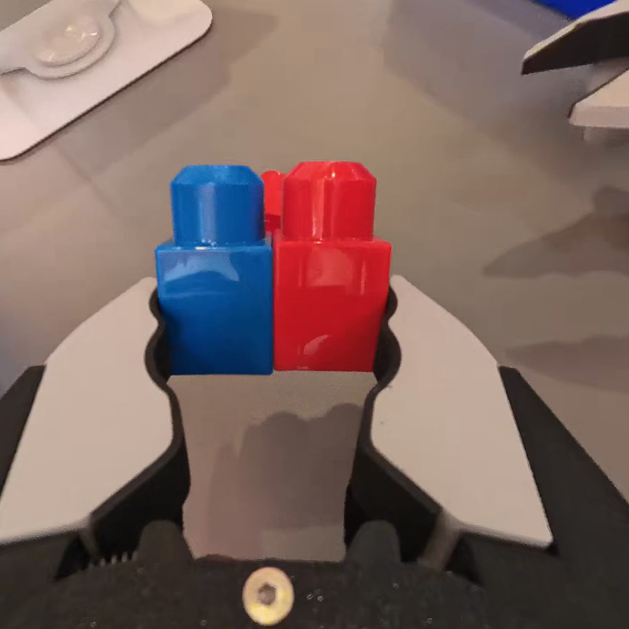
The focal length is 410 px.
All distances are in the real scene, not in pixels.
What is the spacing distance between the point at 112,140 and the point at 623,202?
0.338 metres

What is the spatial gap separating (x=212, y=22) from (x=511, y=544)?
0.417 m

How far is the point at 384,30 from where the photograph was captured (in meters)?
0.320

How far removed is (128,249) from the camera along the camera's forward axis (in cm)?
26.0

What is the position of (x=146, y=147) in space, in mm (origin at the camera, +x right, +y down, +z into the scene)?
(-128, -125, 294)

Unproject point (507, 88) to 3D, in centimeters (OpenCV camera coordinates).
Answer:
(12.4, -15.2, 28.8)

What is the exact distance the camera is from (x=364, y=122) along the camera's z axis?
0.939 feet

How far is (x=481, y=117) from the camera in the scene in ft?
0.918

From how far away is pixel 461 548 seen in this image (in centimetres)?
6.3

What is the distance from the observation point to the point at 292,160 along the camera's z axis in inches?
10.98

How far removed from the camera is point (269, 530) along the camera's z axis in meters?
0.194

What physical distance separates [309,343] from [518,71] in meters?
0.281

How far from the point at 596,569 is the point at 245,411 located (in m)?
0.174

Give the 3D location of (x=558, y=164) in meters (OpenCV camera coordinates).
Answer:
(0.141, -0.090, 0.261)

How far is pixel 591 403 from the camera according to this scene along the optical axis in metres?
0.208

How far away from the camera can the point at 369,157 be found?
0.275 metres
